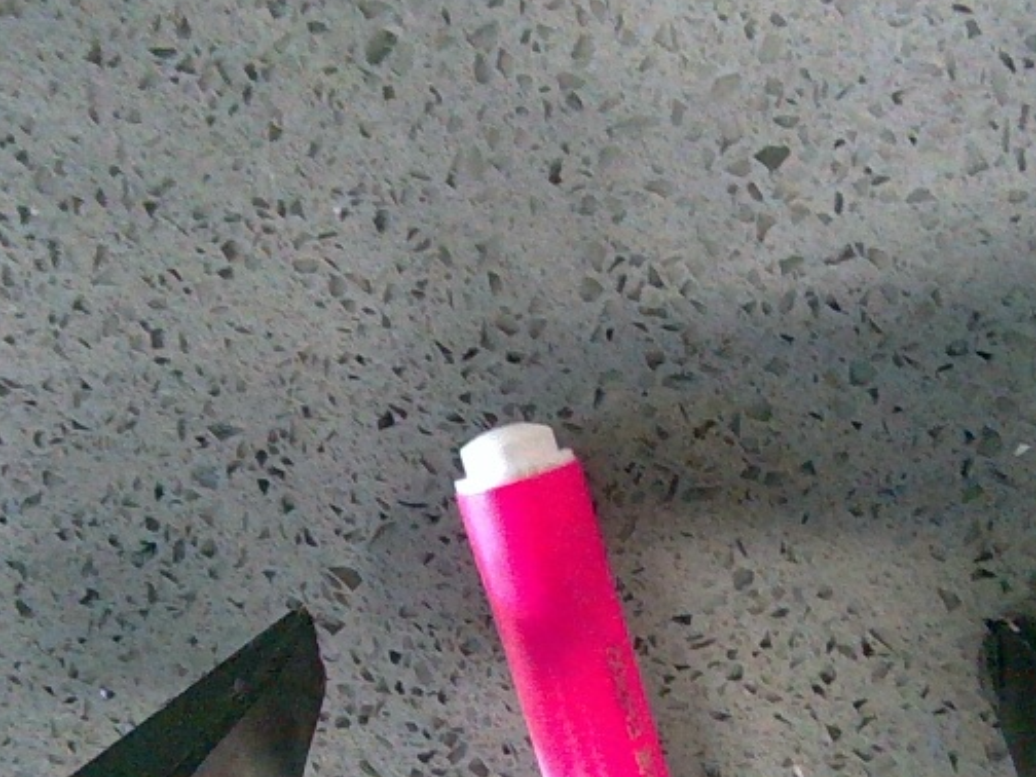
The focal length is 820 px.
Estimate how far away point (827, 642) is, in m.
0.101
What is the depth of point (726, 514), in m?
0.100
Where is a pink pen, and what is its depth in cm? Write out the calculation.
Location: (525, 502)
Endpoints: (522, 707), (638, 674)
Span in the image = √((638 - 522)² + (707 - 674)²) = 121 px
Physical span ≈ 1.4 cm
Distance = focal length × physical span / span in the image = 820 × 1.4 / 121 = 9.5 cm
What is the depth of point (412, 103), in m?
0.100
